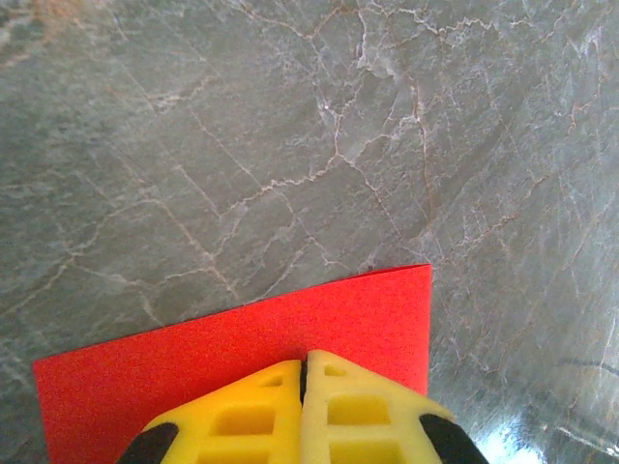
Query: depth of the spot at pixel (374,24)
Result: 10 cm
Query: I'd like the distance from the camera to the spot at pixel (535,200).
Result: 16 cm
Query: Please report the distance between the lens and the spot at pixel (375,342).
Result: 11 cm
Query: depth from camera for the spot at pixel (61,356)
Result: 6 cm
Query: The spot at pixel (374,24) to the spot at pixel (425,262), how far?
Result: 7 cm
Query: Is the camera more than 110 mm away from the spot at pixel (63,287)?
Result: no
